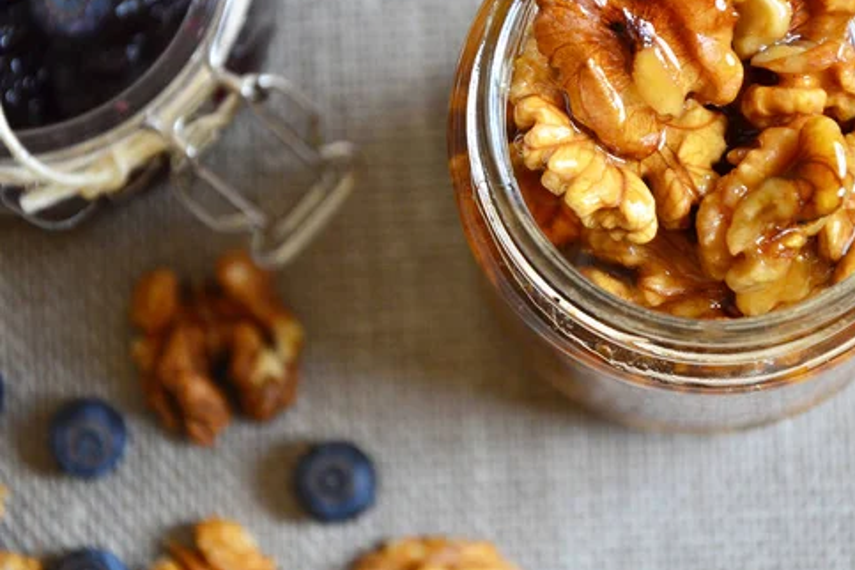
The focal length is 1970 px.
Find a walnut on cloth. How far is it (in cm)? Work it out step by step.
Location: (215, 347)
Endpoints: (167, 269), (252, 418)
Span in pixels = sqrt((252 - 167)^2 + (418 - 269)^2) = 172 px
Actual span ≈ 3.1 cm
Distance = focal length * actual span / span in pixels = 1970 * 3.1 / 172 = 35.5 cm
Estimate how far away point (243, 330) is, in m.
0.354
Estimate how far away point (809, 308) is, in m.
0.280
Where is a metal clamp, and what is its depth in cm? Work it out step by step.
Location: (246, 211)
Endpoints: (216, 69), (317, 232)
Span in pixels = sqrt((317 - 216)^2 + (232 - 69)^2) = 192 px
Actual span ≈ 3.4 cm
Distance = focal length * actual span / span in pixels = 1970 * 3.4 / 192 = 34.9 cm
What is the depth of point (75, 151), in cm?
32.0
